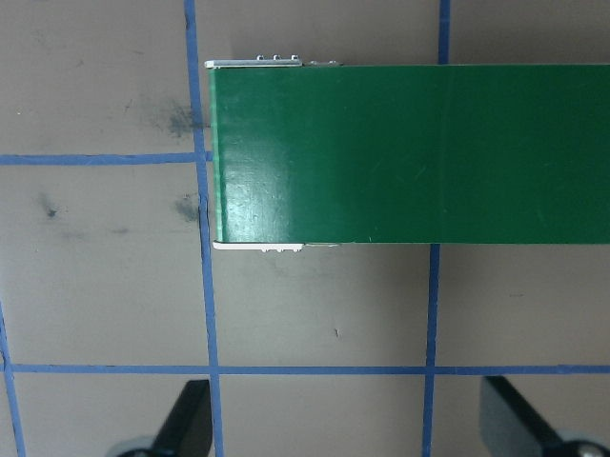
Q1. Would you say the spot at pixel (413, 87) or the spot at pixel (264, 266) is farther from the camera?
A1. spot at pixel (264, 266)

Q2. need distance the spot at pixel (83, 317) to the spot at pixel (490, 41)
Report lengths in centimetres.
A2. 51.1

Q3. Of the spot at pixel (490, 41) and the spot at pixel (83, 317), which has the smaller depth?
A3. spot at pixel (490, 41)

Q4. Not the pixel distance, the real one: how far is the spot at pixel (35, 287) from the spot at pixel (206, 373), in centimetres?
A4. 21.1

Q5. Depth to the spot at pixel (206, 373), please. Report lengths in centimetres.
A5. 49.7

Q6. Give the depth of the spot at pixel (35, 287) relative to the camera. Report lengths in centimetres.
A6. 48.4

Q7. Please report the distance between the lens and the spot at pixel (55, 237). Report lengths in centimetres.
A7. 47.2

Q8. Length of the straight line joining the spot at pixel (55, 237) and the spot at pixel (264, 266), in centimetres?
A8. 22.6

